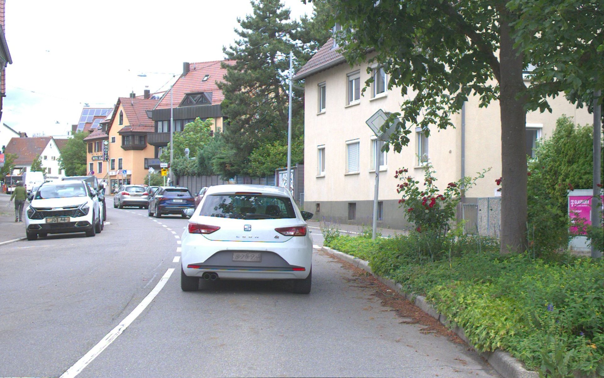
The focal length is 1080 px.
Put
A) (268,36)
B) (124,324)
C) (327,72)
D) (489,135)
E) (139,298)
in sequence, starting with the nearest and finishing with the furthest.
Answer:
(124,324) < (139,298) < (489,135) < (327,72) < (268,36)

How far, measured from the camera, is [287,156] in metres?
56.6

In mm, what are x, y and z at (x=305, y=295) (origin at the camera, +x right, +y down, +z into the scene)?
(70, 1420, 14020)

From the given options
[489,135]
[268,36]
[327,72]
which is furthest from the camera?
[268,36]

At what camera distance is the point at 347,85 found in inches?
1839

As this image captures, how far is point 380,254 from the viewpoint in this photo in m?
19.8

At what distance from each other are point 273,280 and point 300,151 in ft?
144

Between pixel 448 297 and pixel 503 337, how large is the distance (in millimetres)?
2953

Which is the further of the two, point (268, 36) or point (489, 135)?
point (268, 36)

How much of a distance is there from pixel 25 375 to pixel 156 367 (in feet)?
3.29

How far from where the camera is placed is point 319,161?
50398 mm

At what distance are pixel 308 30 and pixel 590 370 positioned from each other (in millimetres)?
52092

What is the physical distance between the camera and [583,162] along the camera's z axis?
90.4 ft

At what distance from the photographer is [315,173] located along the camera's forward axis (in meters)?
51.1

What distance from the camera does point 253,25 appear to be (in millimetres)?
58331

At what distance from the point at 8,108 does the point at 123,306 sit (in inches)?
1429

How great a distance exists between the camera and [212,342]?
9.62 meters

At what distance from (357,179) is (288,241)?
32.1m

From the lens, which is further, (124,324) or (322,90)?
(322,90)

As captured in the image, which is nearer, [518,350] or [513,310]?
[518,350]

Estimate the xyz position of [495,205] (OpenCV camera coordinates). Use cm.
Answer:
(596, 62, 3280)

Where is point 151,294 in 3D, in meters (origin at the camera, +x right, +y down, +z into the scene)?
(-1.94, 1.41, 14.07)

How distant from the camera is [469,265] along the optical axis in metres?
13.9
